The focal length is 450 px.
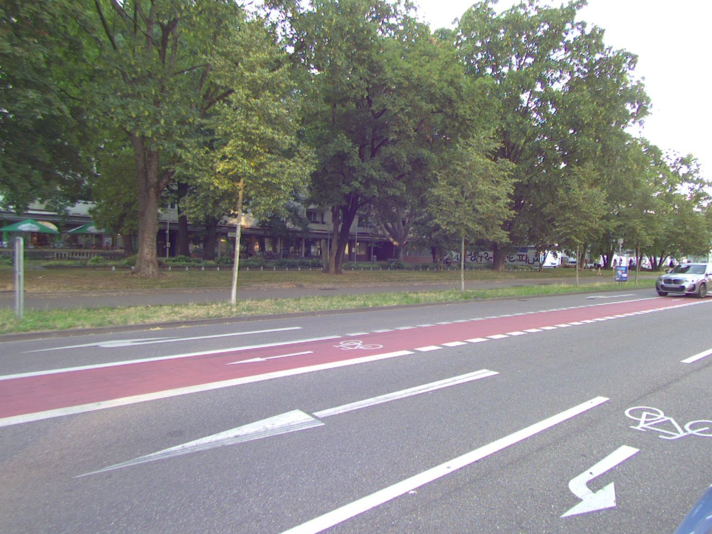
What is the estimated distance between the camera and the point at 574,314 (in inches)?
499

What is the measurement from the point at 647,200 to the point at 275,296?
28254 mm

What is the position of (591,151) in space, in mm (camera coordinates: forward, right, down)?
(27872, 14705, -6943)

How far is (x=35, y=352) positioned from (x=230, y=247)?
54.7 metres

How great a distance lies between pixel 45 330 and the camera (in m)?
8.65

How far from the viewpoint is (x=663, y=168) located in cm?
4768

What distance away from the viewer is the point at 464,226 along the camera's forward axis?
1840 centimetres

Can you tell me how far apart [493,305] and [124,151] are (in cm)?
1933

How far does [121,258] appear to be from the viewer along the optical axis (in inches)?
1260

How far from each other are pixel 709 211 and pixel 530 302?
38.8 metres

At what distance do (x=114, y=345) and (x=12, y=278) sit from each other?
9.88 meters

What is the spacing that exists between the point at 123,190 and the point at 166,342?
14702 millimetres

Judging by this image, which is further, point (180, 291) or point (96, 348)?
point (180, 291)

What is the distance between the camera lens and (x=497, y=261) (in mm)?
33453

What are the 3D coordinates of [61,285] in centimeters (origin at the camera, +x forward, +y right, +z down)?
(1433, -922, 56)

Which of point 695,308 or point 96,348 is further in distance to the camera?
point 695,308

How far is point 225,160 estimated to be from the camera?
1171 centimetres

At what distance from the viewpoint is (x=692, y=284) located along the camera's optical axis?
66.9 feet

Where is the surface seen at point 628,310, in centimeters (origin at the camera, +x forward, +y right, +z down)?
(1411, 858, 130)

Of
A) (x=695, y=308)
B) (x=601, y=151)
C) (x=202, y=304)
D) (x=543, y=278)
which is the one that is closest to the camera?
(x=202, y=304)

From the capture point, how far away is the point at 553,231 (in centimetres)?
3044

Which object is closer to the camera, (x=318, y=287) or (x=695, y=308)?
(x=695, y=308)

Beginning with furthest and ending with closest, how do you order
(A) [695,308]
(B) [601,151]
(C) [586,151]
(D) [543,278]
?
(D) [543,278] → (B) [601,151] → (C) [586,151] → (A) [695,308]
